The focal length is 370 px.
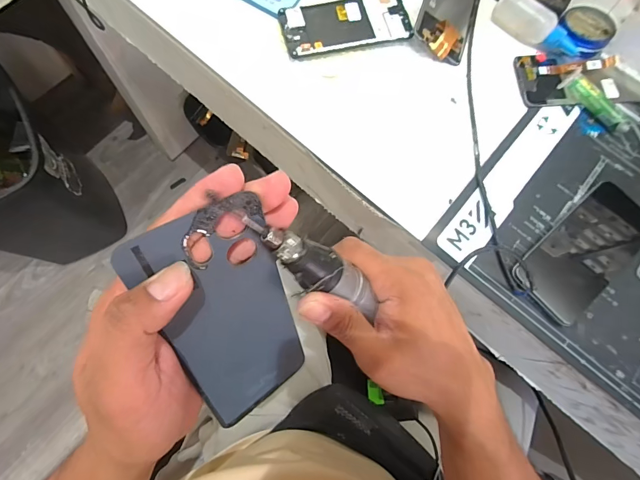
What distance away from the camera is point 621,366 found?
38.1 cm

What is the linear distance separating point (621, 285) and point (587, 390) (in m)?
0.11

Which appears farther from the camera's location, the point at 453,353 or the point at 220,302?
the point at 453,353

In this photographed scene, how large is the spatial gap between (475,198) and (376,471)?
30.3 centimetres

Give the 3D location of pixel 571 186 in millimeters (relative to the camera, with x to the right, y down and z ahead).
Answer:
(279, -60, 428)

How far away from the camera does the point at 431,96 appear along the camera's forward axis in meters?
0.44

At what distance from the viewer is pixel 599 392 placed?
38.2 cm

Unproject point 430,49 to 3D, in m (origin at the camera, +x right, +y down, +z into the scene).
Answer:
(0.129, -0.226, 0.441)

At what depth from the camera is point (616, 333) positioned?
39.0 cm

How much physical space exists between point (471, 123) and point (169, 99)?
2.750 ft

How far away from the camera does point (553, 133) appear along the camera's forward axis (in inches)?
17.24

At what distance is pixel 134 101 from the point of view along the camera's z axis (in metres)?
0.89

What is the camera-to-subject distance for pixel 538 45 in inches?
18.13

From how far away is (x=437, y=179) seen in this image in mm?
422

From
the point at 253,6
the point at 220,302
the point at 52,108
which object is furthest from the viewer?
the point at 52,108

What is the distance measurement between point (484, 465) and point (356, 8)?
1.579 feet

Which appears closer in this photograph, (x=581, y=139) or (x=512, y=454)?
(x=512, y=454)

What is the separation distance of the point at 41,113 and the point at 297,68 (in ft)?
3.77

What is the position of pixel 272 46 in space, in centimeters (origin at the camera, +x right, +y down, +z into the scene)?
(-5.7, -22.4, 41.9)

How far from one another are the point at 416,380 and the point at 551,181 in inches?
12.39

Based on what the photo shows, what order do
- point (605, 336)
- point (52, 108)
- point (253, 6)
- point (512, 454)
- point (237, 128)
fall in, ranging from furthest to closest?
point (52, 108) > point (237, 128) > point (253, 6) > point (605, 336) > point (512, 454)

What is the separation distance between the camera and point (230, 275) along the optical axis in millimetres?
199

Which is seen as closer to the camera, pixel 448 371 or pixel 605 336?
pixel 448 371
